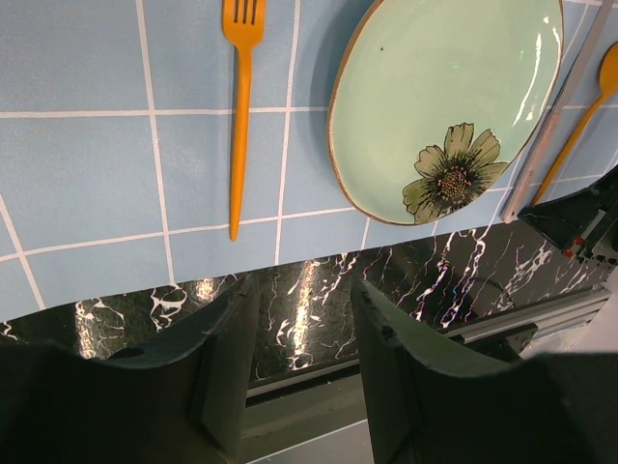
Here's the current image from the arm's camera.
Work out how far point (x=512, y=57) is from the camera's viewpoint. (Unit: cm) About 27.9 cm
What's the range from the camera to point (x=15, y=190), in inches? About 8.0 in
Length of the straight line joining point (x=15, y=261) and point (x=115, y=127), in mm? About 104 mm
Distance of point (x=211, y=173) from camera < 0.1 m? No
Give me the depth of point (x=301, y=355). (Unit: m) About 0.404 m
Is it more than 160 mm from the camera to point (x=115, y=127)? Yes
